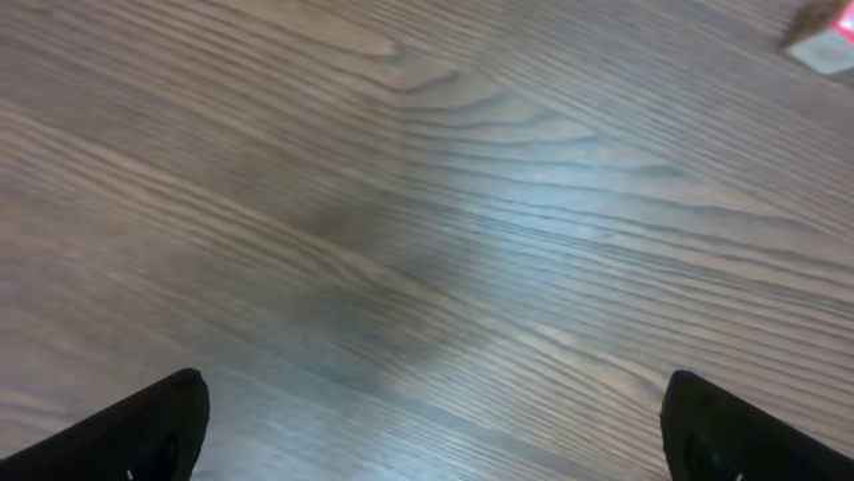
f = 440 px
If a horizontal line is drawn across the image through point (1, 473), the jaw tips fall above it.
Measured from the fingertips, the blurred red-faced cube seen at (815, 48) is 29.3 cm away.
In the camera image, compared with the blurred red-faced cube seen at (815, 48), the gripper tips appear lower.
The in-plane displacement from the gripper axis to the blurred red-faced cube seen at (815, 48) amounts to 21.4 cm to the right and 6.3 cm up.
